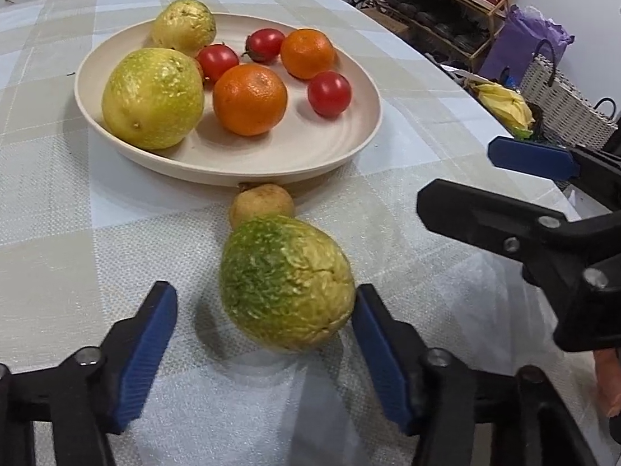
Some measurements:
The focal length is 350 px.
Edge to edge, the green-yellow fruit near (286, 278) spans 4.4 centimeters.
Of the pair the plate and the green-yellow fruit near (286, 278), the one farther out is the plate.
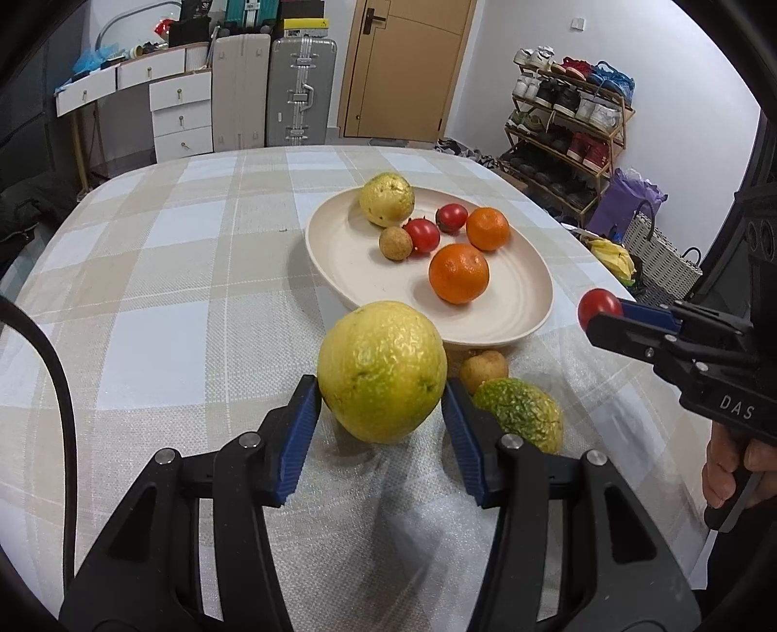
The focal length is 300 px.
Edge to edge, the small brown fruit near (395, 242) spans 2.5 centimeters.
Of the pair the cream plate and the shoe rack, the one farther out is the shoe rack.
